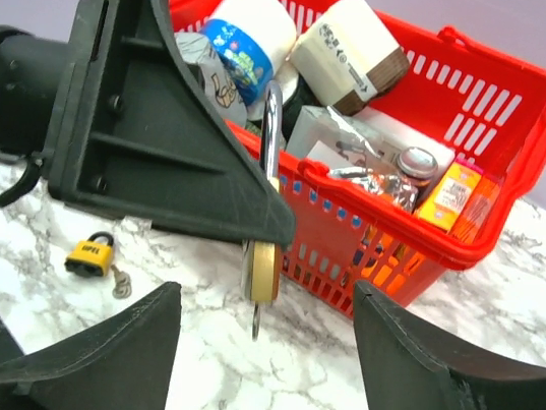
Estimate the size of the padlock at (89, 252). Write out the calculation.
True size ≈ 5.1 cm
Edges: (89, 238), (89, 277)
Apparent size = 277 − 238 = 39 px
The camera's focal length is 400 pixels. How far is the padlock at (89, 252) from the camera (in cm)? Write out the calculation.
Depth = focal length × true size / apparent size = 400 × 5.1 / 39 = 52.3 cm
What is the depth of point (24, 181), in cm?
19.5
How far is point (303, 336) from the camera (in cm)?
49.5
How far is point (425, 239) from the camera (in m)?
0.297
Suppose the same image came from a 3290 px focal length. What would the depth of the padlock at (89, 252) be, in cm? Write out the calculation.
Depth = focal length × true size / apparent size = 3290 × 5.1 / 39 = 430.2 cm
